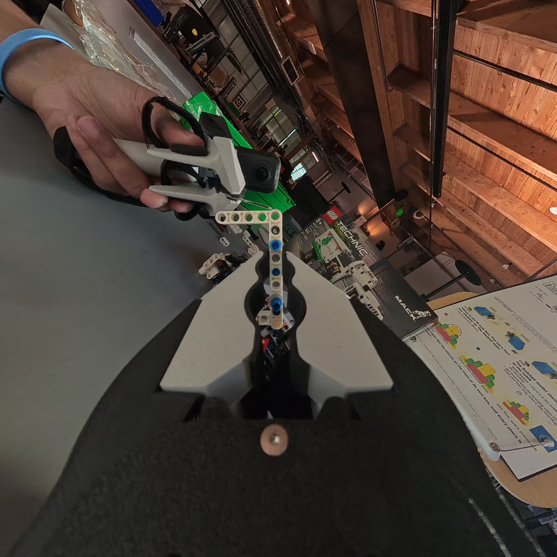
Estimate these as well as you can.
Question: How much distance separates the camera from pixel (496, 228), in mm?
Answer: It's about 4778 mm away.

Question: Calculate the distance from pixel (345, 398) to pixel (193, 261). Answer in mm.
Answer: I get 241 mm.

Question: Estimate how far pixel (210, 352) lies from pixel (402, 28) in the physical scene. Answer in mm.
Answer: roughly 5487 mm

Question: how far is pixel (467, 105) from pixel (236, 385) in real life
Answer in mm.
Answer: ~4941 mm

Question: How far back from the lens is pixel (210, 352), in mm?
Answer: The camera is 73 mm from pixel (210, 352).

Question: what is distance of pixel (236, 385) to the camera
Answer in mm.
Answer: Somewhere near 69 mm.

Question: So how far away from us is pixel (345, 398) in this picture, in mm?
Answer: About 62 mm.

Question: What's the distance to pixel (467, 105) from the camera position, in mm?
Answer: Around 3345 mm.

